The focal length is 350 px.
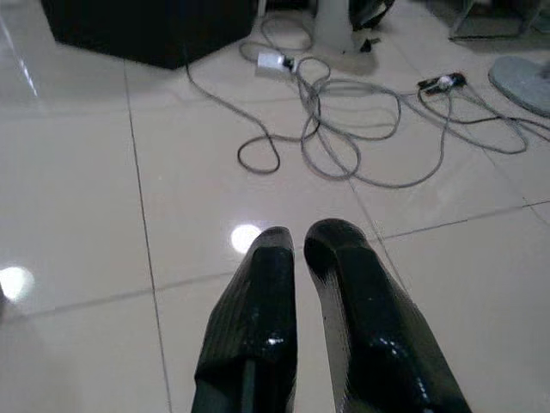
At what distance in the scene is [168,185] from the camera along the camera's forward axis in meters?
0.892

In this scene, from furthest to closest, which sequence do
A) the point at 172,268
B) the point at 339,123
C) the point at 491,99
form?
the point at 491,99, the point at 339,123, the point at 172,268

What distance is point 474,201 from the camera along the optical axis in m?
1.041

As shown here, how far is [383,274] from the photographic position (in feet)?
0.235

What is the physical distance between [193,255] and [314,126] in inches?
22.09

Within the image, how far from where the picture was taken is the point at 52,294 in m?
0.707

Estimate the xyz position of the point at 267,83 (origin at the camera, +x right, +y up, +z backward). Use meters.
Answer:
(-0.036, 0.412, -1.188)

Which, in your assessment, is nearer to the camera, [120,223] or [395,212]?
[120,223]

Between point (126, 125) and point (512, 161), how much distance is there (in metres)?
1.227

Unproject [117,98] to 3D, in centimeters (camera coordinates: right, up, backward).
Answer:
(-46.9, 31.4, -102.5)

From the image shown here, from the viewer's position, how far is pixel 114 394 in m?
0.631

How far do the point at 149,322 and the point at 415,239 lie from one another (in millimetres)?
671

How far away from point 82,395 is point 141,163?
530 mm

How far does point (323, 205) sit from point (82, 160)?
62.7cm

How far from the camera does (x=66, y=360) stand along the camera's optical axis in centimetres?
64.9

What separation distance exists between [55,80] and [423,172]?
1121mm

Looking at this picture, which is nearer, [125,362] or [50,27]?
[125,362]

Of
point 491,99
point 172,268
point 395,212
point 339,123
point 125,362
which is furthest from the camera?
point 491,99

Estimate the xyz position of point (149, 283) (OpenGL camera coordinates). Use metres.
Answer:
(-0.275, -0.163, -0.750)

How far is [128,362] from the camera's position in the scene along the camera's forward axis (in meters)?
0.662

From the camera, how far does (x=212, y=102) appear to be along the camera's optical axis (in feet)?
3.564

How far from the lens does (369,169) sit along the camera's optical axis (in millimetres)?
1040
